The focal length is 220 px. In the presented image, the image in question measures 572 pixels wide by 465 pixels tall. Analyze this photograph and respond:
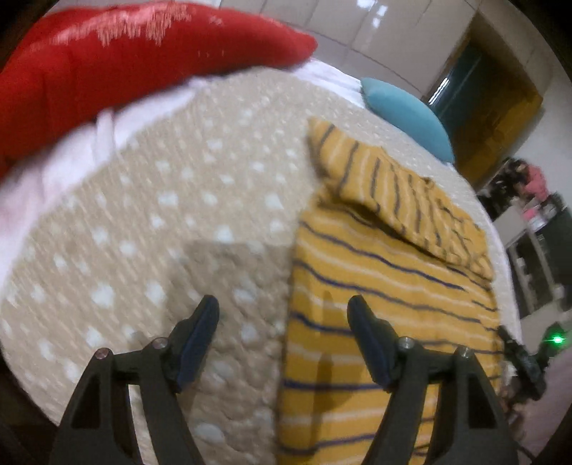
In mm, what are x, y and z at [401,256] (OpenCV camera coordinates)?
(130, 18, 217)

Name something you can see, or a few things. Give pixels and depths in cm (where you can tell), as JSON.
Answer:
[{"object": "teal pillow", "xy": [408, 114], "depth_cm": 59.6}, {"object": "red pillow", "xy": [118, 72]}, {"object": "beige dotted bedspread", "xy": [172, 222], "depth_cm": 14.9}]

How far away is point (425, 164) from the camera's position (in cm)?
47.7

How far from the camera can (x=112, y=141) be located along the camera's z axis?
172mm

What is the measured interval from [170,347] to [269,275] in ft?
0.31

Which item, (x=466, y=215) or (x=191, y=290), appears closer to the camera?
(x=191, y=290)

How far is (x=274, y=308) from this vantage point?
142mm

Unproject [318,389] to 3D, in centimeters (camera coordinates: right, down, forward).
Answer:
(2.1, 9.1, 11.1)

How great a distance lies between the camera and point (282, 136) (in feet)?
0.91

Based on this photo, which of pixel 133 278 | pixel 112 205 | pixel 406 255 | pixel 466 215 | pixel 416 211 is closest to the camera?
pixel 133 278

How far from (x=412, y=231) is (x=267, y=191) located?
188 mm

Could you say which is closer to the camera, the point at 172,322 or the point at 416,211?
the point at 172,322

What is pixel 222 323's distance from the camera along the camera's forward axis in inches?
4.77

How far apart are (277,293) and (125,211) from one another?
13.2 cm

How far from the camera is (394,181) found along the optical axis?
0.985 ft

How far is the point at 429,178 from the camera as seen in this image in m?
0.39

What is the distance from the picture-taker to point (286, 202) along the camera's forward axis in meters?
0.21

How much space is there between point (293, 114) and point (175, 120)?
0.662 feet
